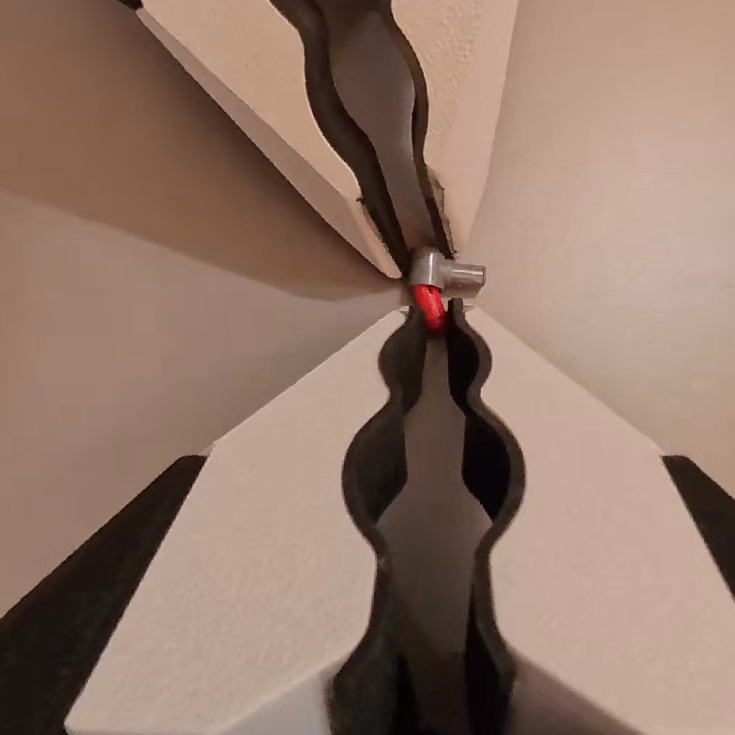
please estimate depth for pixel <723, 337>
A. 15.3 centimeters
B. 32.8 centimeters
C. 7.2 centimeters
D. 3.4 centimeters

A

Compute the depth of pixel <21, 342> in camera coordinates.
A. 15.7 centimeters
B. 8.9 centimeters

A

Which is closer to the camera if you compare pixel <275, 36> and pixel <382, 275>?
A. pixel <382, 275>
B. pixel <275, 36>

B

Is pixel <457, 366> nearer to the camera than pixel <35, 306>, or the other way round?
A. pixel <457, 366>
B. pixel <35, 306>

A

